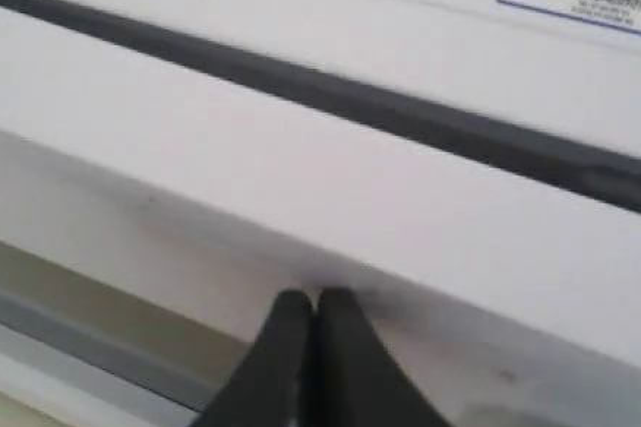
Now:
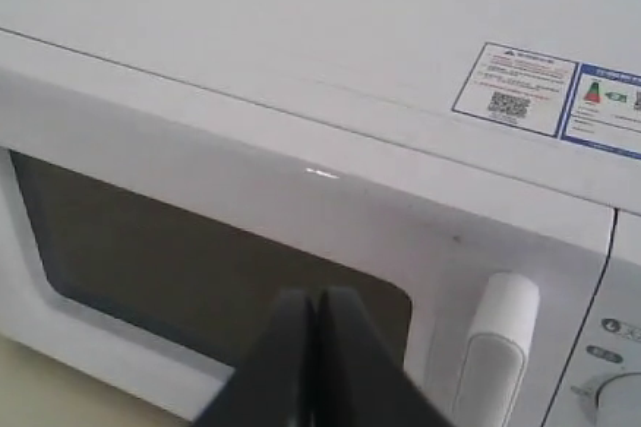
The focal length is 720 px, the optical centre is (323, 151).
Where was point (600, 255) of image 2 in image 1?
out of view
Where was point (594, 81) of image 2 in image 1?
out of view
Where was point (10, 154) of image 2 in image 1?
out of view
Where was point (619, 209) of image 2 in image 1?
out of view
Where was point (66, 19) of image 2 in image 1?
out of view
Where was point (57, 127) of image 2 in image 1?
out of view
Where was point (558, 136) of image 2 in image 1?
out of view
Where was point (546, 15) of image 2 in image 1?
out of view
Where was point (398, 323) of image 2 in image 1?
hidden
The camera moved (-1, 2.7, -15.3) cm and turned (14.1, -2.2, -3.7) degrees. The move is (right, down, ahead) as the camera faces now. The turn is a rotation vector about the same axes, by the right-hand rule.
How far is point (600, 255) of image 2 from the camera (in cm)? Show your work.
Match in image 1: out of view, so can't triangulate
Depth ≈ 24.6 cm
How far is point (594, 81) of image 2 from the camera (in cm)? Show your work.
Match in image 1: out of view, so can't triangulate
Depth ≈ 33.0 cm
